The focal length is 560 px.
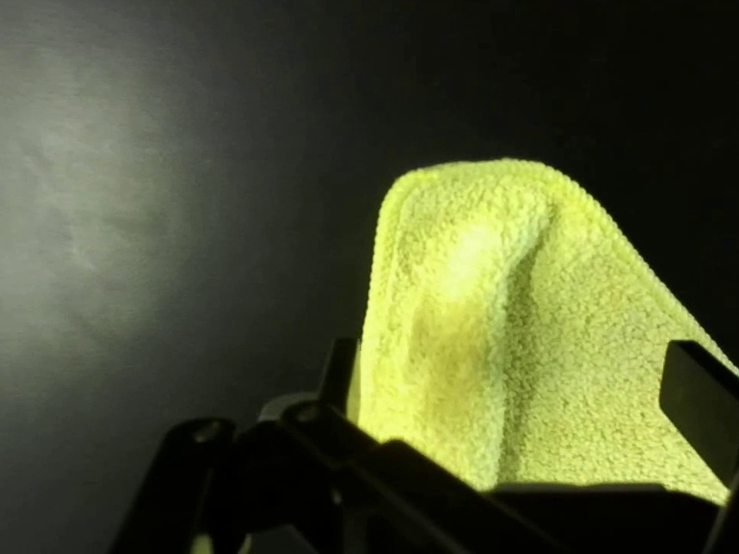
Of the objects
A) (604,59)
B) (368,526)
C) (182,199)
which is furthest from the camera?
(182,199)

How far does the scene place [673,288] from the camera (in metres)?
0.178

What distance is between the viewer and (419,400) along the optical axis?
184 millimetres

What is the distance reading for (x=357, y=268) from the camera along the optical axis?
190 mm

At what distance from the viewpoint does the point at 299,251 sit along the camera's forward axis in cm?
19.1

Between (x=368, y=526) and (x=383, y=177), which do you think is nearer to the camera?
(x=368, y=526)

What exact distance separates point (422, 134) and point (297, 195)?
0.148 feet

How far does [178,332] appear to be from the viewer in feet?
0.669

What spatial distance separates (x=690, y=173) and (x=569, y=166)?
3.7 centimetres

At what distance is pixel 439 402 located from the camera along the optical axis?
0.183 meters

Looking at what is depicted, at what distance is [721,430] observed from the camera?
0.415 feet

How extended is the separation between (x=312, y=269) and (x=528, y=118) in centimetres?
8.5

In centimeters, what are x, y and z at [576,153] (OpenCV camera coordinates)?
(6.4, -3.9, 17.2)

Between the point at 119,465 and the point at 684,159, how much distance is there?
0.225m

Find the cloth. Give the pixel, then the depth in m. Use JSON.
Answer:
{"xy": [581, 369], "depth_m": 0.182}

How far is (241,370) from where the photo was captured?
20.4 cm

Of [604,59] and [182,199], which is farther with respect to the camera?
[182,199]

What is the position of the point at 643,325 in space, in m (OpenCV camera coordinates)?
(0.088, 0.016, 0.177)
